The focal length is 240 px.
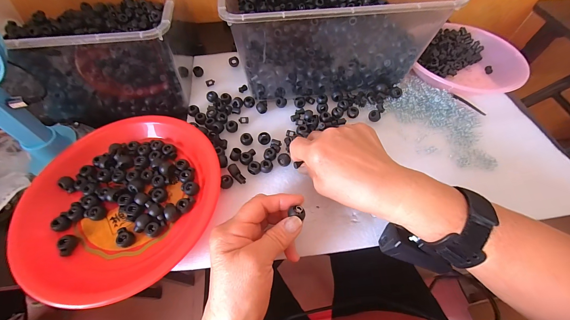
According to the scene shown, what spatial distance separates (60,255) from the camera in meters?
0.263

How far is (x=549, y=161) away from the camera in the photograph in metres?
0.342

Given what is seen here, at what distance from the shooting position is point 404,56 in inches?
14.05

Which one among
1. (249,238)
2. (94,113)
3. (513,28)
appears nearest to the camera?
(249,238)

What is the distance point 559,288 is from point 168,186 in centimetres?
38.8

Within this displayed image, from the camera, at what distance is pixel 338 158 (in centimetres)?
22.8

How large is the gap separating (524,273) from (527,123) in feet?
0.935

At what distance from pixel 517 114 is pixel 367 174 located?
13.37 inches

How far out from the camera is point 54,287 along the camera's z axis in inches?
9.14

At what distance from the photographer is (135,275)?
24.5 centimetres

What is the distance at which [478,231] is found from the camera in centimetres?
20.0

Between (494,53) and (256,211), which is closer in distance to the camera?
(256,211)

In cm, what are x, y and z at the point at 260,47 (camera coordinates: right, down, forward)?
(-3.9, -17.9, 38.4)

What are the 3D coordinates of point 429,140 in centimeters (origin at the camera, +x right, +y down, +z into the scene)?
(20.9, -2.8, 34.9)

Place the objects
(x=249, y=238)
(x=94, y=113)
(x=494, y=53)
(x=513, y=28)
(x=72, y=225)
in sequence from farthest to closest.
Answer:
(x=513, y=28), (x=494, y=53), (x=94, y=113), (x=72, y=225), (x=249, y=238)

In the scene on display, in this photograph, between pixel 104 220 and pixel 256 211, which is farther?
pixel 104 220

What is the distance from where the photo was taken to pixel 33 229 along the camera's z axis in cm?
27.1

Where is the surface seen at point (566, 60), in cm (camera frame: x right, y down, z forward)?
(87.0, -30.8, 74.7)

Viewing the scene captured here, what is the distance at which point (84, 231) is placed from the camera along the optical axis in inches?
11.21

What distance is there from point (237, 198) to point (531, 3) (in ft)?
2.809

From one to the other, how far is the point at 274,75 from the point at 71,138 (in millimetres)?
317

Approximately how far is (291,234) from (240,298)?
0.069m

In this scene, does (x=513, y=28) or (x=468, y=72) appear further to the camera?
(x=513, y=28)
